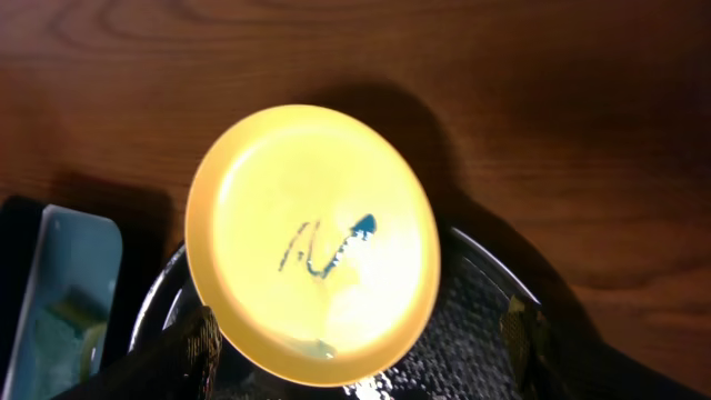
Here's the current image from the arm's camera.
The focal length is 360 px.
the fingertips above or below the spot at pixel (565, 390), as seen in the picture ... Above
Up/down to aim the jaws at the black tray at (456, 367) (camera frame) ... Down
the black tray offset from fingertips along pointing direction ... 0.088 meters
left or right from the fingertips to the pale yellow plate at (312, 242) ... Left
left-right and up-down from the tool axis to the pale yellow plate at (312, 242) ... 0.028 meters left, 0.060 meters down
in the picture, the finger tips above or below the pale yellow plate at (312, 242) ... Below
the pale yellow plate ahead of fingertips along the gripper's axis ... 0.142 meters
